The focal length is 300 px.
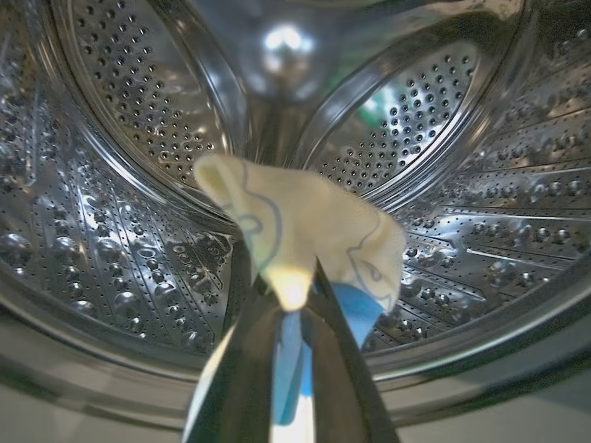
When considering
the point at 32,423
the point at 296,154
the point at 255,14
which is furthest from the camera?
the point at 296,154

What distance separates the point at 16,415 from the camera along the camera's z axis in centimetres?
12.4

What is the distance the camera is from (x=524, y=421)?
12.9cm

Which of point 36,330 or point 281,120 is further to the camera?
point 281,120

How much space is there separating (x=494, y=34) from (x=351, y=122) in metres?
0.157

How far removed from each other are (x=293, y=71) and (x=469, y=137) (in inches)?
7.77

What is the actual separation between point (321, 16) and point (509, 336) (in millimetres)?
278

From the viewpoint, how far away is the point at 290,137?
0.342 meters

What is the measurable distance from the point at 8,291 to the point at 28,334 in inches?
0.96

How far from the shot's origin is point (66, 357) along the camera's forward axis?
15.4 cm

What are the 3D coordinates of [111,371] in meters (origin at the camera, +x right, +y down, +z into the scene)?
(-0.102, 0.083, 0.164)

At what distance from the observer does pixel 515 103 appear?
11.12 inches

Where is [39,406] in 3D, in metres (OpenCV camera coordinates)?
(-0.118, 0.086, 0.134)

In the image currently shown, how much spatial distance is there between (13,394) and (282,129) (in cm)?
29.5

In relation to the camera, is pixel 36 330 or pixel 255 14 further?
pixel 255 14

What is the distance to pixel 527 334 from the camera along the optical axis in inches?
5.60

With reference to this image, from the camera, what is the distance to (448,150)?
329mm

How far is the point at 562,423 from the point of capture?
0.388 feet

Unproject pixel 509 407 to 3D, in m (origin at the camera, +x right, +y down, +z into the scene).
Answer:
(0.098, 0.086, 0.136)

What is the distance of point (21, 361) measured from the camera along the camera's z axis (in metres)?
0.138

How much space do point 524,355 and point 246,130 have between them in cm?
30.1

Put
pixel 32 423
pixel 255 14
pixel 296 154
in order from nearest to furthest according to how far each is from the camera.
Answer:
pixel 32 423 → pixel 255 14 → pixel 296 154

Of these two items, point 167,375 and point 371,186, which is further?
point 371,186
